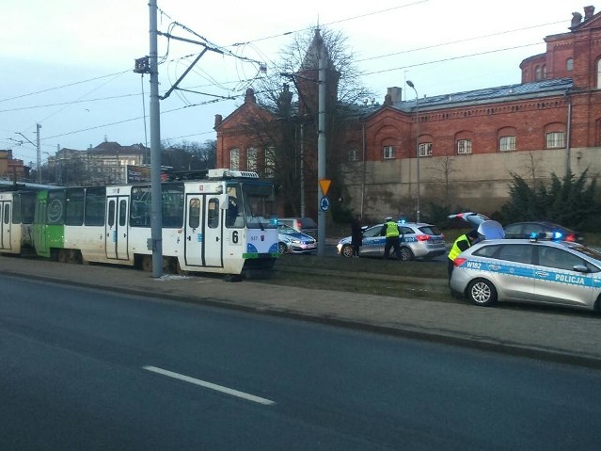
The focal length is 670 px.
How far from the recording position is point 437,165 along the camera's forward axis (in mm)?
49813

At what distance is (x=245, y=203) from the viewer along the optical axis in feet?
61.5

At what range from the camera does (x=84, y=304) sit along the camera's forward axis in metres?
14.7

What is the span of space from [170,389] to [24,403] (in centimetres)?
151

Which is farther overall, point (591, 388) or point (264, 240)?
point (264, 240)

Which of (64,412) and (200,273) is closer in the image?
(64,412)

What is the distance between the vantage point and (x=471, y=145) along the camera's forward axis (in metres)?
48.5

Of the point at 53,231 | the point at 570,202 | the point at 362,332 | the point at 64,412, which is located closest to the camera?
the point at 64,412

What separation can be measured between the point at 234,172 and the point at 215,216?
1.35 meters

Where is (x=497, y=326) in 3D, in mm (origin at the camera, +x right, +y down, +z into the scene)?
(3283, 1681, 11249)

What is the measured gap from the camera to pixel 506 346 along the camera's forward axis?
9.79m

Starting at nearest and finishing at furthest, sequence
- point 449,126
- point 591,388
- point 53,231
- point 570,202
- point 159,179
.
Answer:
point 591,388
point 159,179
point 53,231
point 570,202
point 449,126

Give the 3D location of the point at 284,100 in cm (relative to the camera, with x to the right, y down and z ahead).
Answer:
(-113, -884, 4746)

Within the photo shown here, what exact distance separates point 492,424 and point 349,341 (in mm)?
4430

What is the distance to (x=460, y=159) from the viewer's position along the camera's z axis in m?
48.8

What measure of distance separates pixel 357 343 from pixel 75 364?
13.9 feet

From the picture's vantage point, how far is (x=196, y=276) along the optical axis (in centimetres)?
2032

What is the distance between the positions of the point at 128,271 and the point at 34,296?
5568 millimetres

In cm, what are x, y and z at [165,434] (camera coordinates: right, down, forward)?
(-119, 184, 590)

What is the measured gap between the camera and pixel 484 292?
1401cm

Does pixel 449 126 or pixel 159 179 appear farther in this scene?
pixel 449 126

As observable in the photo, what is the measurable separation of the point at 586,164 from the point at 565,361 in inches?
1497

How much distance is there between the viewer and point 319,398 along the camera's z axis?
282 inches
